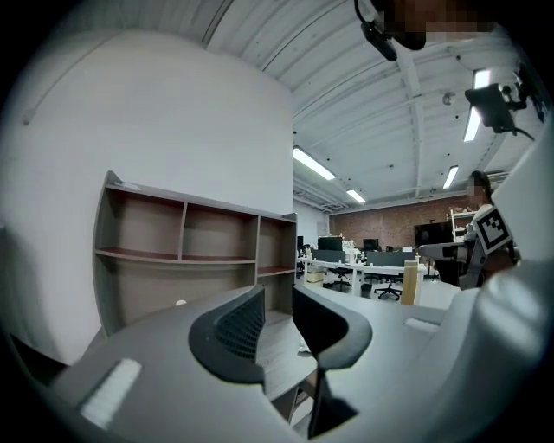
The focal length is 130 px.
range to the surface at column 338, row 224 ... 559.4 centimetres
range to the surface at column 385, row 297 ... 206.9 centimetres
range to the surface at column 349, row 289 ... 283.1 centimetres
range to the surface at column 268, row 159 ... 83.4 centimetres
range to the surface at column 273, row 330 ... 49.0 centimetres
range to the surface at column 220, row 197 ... 60.8 centimetres
